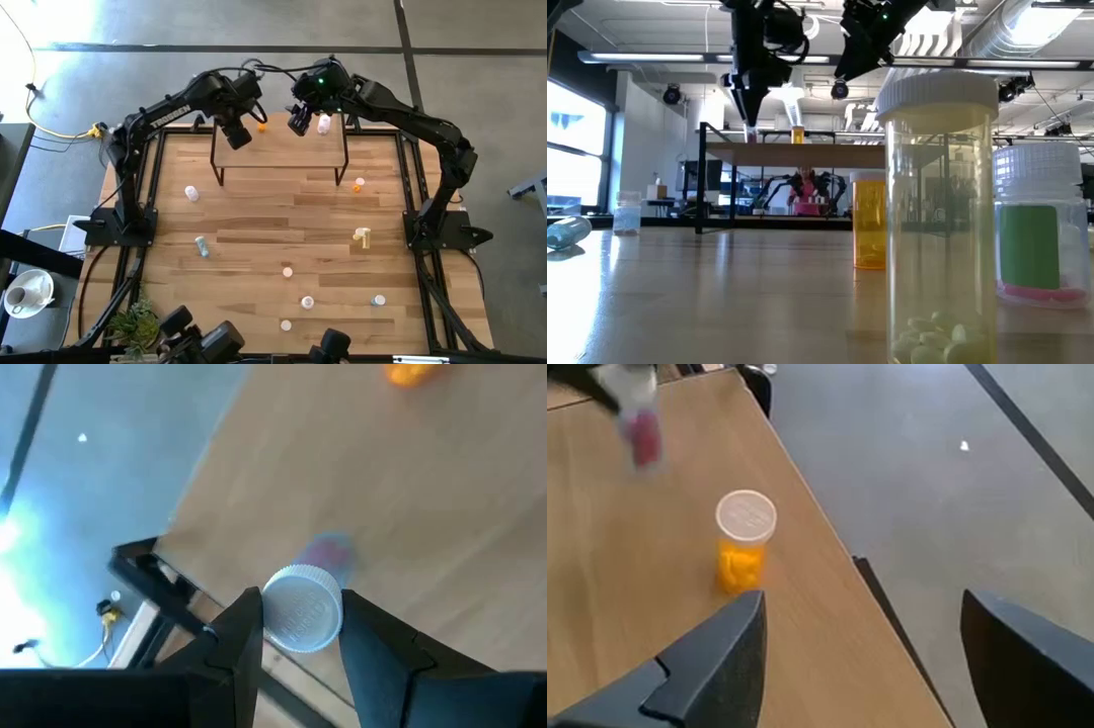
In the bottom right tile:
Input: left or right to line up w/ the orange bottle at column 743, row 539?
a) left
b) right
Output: a) left
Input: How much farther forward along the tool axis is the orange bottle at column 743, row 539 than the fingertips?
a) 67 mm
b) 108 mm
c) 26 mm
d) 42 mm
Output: b) 108 mm
